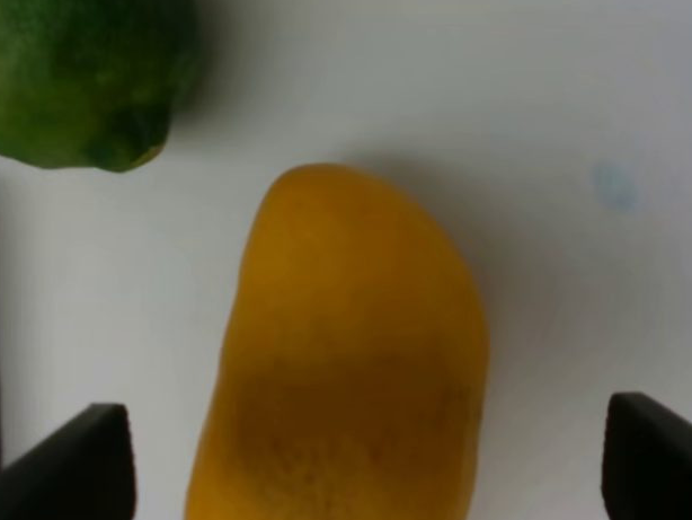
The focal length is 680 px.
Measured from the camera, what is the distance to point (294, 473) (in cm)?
13.4

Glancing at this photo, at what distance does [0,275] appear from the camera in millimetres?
212

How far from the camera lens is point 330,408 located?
13.5cm

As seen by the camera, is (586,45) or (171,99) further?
(586,45)

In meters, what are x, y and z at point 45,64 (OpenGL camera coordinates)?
(-0.056, 0.037, -0.130)

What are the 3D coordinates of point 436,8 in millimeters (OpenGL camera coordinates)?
(23, 65, -178)

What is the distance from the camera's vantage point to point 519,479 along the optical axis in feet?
0.620

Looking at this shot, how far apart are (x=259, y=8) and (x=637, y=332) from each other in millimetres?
131

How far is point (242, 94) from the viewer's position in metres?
0.190

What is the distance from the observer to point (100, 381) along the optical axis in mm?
210

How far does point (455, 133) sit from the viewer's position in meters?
0.181

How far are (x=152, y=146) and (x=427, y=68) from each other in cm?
7.5

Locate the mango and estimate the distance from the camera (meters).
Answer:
(346, 360), 0.135 meters

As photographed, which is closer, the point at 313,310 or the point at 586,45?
the point at 313,310

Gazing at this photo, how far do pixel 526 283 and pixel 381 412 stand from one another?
0.067 metres

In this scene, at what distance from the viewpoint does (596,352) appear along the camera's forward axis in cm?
18.1

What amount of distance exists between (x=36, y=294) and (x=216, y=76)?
3.41 inches

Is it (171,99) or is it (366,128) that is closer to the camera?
(171,99)
